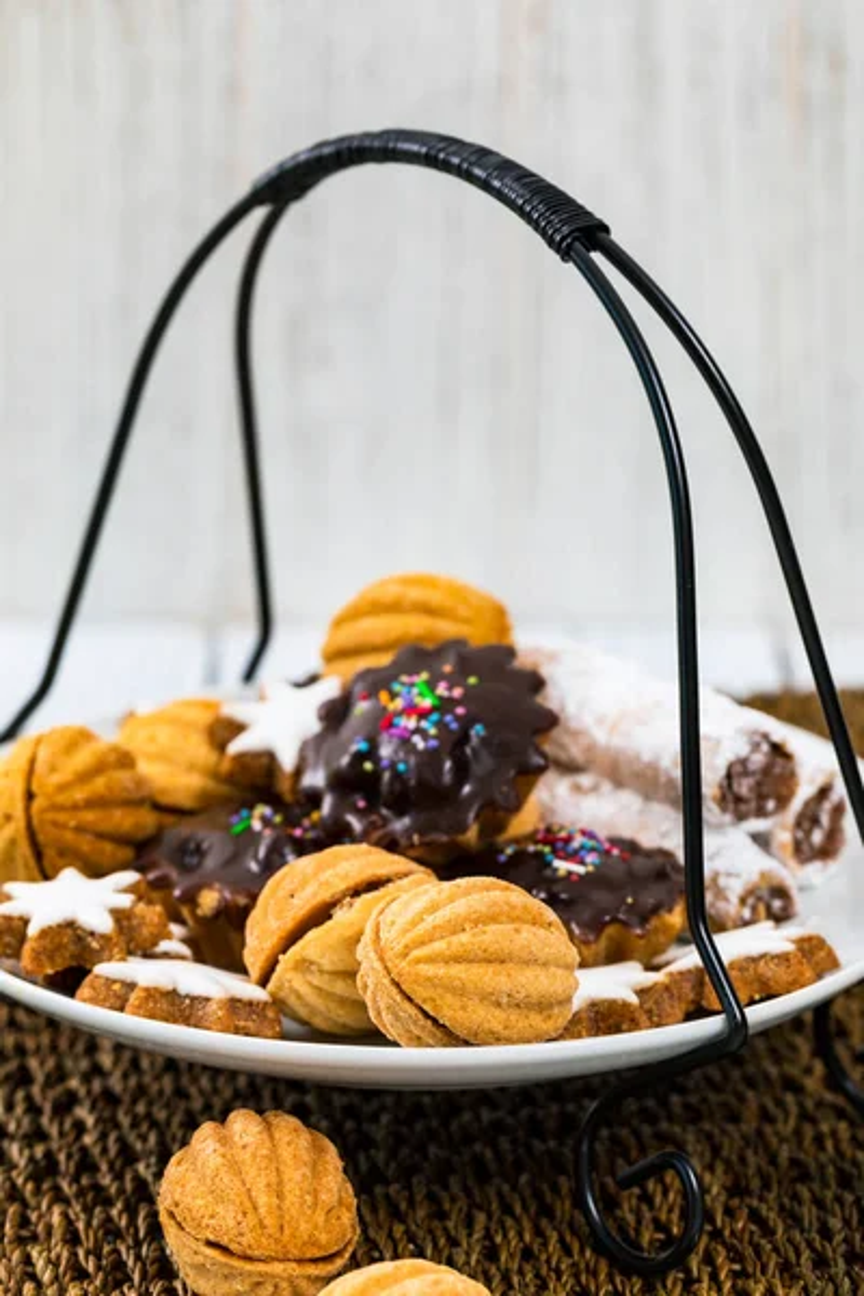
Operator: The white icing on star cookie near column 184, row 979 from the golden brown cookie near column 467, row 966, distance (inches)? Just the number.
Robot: 2.6
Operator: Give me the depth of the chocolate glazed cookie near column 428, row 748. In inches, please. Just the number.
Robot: 22.6
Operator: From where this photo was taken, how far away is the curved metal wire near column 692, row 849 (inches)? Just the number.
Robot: 19.5
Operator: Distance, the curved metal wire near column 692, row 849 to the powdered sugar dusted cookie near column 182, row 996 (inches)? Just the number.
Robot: 4.1
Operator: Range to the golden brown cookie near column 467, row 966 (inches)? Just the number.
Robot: 18.9
